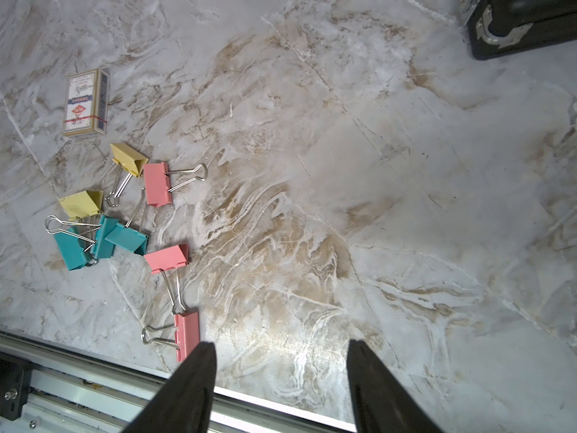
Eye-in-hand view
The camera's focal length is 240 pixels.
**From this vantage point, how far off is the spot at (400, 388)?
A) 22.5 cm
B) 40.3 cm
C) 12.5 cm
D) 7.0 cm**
D

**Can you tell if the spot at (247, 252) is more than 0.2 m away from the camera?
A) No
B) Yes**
B

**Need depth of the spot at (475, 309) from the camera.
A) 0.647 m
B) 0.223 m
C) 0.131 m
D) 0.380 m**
B

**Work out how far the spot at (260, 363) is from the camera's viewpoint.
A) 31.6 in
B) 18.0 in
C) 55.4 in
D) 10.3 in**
D

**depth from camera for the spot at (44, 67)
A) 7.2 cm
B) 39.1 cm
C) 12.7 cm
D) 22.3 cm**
B

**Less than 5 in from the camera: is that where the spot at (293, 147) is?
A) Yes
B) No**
B

